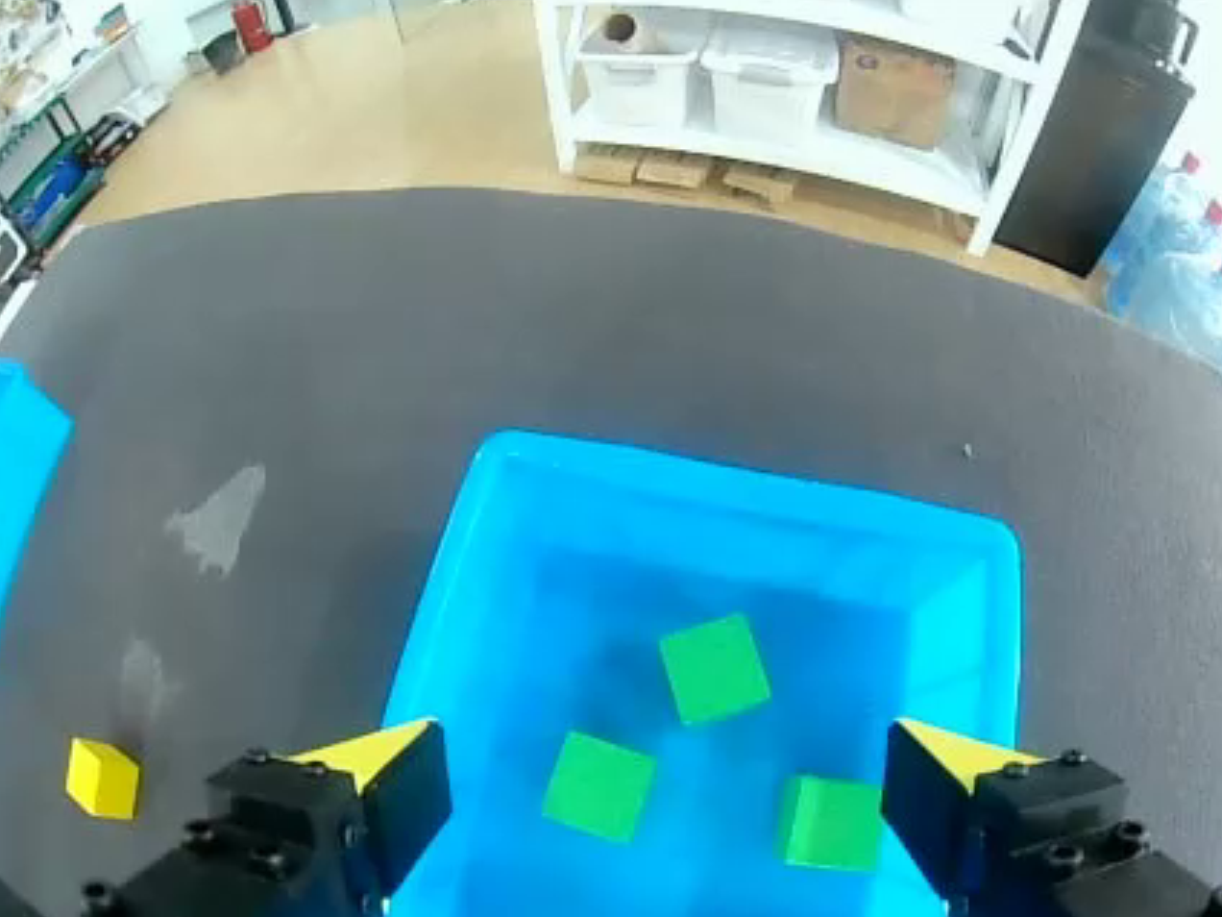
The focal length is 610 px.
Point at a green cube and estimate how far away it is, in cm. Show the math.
Position in the image: (716, 673)
Edges: (672, 684), (759, 655)
Apparent span = √((759 - 672)² + (684 - 655)²) = 92 px
Real span ≈ 2.9 cm
Depth = focal length · real span / apparent span = 610 · 2.9 / 92 = 19.2 cm
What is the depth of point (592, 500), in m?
0.190
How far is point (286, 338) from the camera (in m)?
0.295
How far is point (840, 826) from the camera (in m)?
0.165
